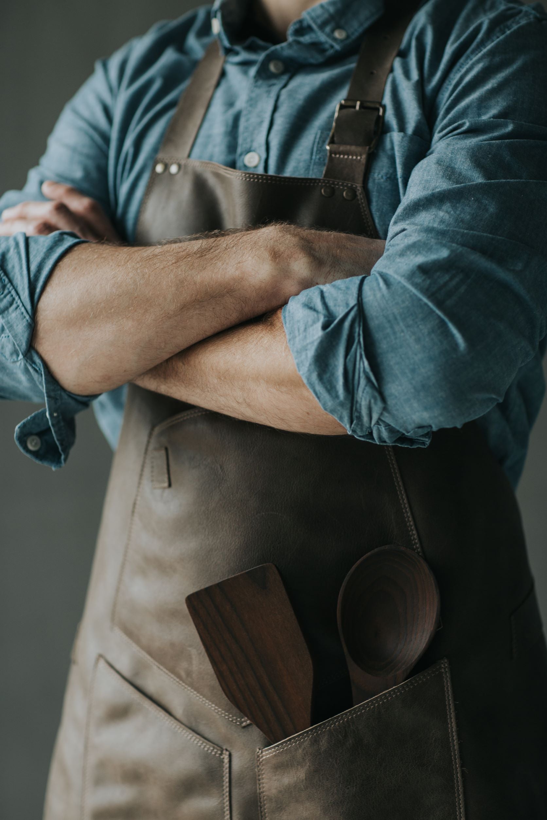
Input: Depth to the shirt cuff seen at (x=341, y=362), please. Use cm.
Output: 78.6 centimeters
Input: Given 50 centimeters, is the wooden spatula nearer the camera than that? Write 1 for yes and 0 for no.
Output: 0
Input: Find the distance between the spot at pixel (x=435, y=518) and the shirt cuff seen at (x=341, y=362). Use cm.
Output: 20.0 centimeters
